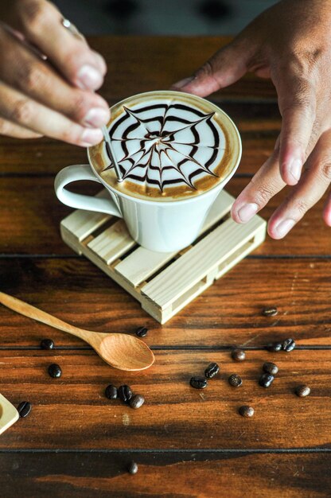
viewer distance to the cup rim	558 millimetres.
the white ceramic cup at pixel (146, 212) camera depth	570 millimetres.
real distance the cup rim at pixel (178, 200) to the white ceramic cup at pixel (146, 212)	25 millimetres.
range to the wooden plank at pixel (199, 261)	616 millimetres.
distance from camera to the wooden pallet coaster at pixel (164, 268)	637 millimetres.
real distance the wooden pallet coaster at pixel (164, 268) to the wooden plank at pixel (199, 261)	32 millimetres.
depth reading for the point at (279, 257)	645 millimetres.
